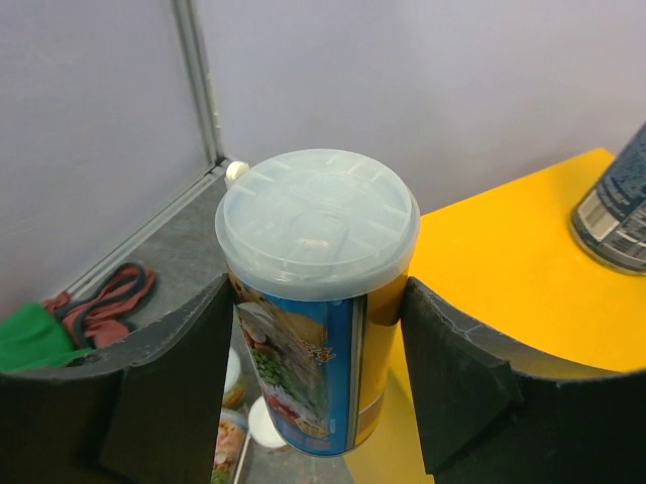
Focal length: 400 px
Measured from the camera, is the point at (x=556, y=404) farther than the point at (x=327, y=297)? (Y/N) N
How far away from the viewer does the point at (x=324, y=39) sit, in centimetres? about 55.7 centimetres
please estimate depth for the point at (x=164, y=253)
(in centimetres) about 72.7 centimetres
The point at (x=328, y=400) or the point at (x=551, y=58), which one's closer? the point at (x=328, y=400)
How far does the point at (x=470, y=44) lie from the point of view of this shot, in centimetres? about 44.8 centimetres
